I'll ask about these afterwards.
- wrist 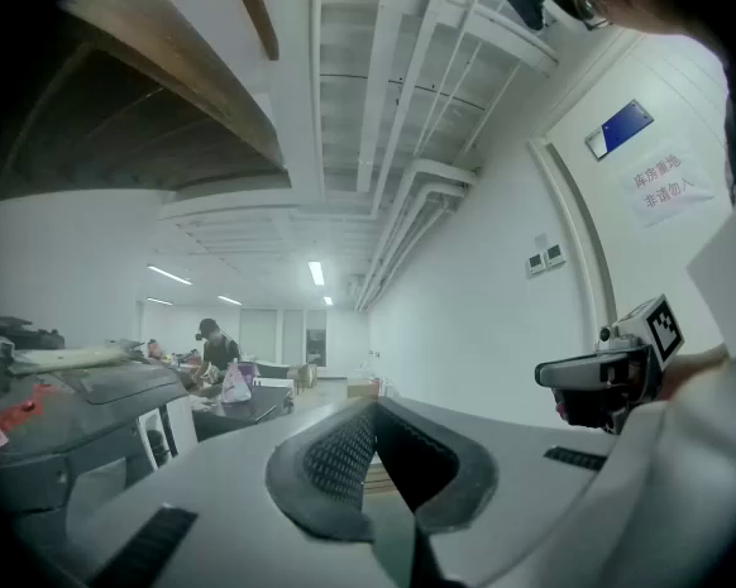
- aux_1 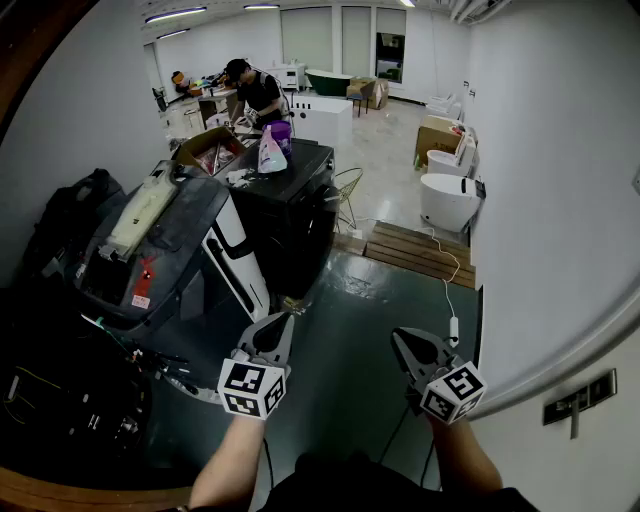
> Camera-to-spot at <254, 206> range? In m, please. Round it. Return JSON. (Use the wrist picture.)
{"answer_m": 1.5}
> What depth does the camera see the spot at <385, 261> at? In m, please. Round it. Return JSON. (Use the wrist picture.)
{"answer_m": 2.5}
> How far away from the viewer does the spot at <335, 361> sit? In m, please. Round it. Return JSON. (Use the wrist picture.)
{"answer_m": 4.7}
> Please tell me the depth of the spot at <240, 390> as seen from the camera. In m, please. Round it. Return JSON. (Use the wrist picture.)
{"answer_m": 0.8}
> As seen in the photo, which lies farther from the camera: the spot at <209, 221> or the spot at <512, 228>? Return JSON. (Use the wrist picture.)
{"answer": "spot at <209, 221>"}
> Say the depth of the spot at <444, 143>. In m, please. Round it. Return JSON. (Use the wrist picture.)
{"answer_m": 1.2}
